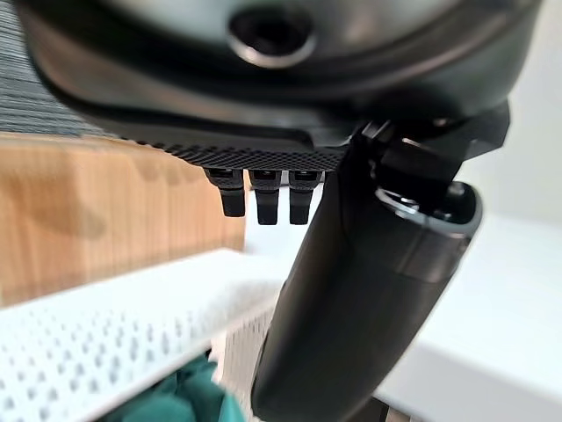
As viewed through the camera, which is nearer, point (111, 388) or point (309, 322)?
point (309, 322)

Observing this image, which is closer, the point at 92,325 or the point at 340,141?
the point at 340,141

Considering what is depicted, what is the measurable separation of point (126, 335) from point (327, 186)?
0.567 feet

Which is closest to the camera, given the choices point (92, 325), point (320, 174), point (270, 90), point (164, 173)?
point (270, 90)

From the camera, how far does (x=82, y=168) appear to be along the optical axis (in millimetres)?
213

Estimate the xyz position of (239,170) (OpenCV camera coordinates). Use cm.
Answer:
(-2.8, -2.6, 13.5)

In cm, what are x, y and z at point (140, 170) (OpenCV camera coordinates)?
(-14.3, -4.8, 24.9)

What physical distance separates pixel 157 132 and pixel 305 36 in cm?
3.8

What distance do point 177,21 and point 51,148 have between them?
0.226 m

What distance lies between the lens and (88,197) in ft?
0.729

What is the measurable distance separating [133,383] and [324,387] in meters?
0.124

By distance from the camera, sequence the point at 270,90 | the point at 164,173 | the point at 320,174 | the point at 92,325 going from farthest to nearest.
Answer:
1. the point at 164,173
2. the point at 92,325
3. the point at 320,174
4. the point at 270,90

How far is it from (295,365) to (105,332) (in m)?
0.160

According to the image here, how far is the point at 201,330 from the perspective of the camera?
17.9 centimetres

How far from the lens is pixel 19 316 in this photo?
0.558ft

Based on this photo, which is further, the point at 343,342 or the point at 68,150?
the point at 68,150

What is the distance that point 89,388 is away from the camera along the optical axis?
0.134 m

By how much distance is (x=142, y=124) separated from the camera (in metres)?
0.056

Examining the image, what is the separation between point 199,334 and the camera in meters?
0.175

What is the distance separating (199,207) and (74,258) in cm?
12.4

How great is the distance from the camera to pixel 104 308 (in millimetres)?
189

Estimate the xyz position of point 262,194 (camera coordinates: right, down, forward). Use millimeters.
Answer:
(-19, -17, 164)

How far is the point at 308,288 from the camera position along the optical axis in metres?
0.062
